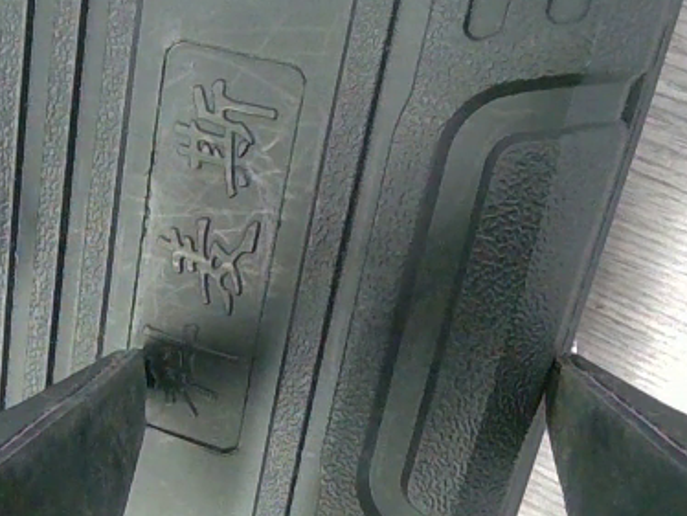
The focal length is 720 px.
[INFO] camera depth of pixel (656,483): 9 cm
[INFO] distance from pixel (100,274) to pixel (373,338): 6 cm
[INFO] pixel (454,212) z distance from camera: 12 cm
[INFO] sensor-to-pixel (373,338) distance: 13 cm
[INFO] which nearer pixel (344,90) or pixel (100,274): pixel (344,90)
